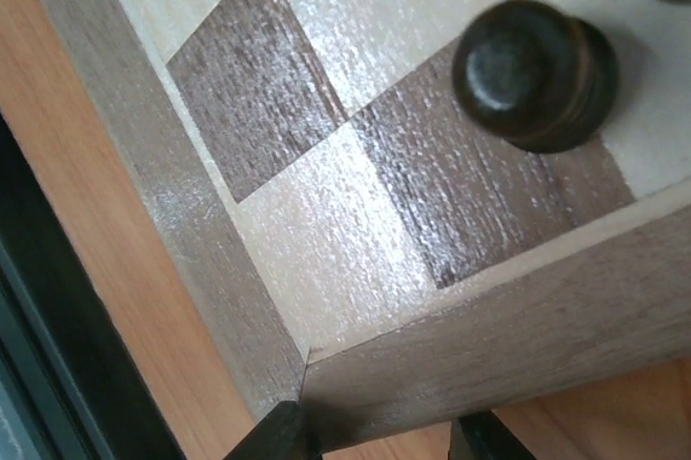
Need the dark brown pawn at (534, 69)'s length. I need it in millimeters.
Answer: 19 millimeters.
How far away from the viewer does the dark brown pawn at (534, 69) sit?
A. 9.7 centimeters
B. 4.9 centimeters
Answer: B.
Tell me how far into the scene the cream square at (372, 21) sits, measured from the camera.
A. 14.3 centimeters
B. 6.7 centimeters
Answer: B.
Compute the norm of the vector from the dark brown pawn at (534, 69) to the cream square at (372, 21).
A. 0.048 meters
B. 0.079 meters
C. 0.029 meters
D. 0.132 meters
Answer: C.
